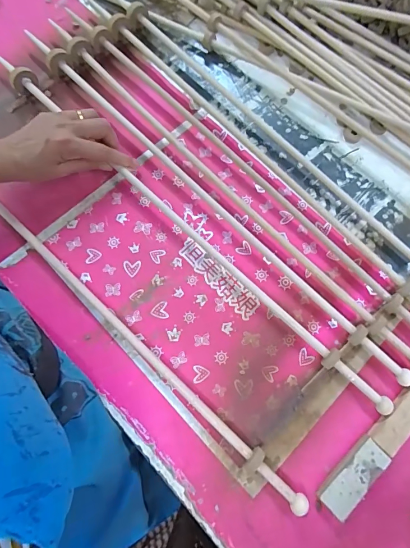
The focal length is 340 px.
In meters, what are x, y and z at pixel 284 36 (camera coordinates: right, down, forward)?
(0.124, -0.370, 0.486)

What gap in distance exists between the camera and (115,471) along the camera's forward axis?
38.8 centimetres

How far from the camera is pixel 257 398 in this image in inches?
15.57

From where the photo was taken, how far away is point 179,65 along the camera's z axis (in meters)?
0.499

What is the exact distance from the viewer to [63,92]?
20.13 inches

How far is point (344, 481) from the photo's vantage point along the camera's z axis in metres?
0.357

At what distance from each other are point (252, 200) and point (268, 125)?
123 mm

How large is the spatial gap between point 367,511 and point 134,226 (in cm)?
42.4

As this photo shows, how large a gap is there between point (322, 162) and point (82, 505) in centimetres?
48.5

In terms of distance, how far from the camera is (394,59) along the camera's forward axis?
0.470 m

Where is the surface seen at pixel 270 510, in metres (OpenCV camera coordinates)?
(0.072, 0.248, 0.371)

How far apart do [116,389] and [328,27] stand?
590 mm

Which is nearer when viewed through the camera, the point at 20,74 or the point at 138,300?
the point at 138,300

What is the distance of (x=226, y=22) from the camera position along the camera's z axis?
0.495 meters

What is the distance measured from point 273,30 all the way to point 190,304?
1.420ft

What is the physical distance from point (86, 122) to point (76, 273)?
0.612 feet

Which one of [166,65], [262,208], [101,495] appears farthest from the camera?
[166,65]

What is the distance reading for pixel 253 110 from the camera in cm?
47.9

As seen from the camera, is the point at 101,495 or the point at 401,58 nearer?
the point at 101,495

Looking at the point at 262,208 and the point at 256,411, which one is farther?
the point at 262,208

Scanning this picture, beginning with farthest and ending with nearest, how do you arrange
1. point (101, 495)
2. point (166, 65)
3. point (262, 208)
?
point (166, 65), point (262, 208), point (101, 495)

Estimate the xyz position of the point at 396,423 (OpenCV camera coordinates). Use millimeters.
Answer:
(212, 163, 363)

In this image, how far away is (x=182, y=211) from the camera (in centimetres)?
45.3
